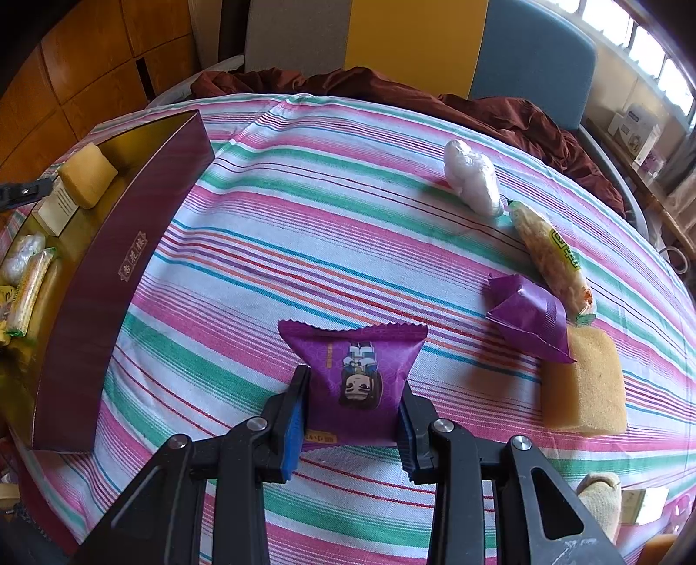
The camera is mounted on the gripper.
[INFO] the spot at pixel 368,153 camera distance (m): 0.206
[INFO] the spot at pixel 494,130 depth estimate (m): 0.269
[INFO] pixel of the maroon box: 118,278
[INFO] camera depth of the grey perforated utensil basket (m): No grey perforated utensil basket in this image
